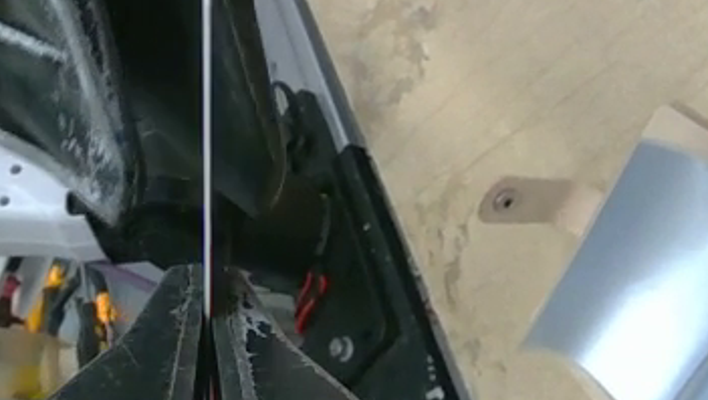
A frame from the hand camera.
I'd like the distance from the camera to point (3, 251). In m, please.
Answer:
0.451 metres.
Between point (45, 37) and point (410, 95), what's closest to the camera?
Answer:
Point (45, 37).
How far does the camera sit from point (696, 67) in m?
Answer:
0.337 metres.
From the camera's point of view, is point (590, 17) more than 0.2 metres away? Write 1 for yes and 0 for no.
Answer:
1
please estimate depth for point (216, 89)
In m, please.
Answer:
0.174 metres.
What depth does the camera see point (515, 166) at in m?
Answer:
0.410 metres.
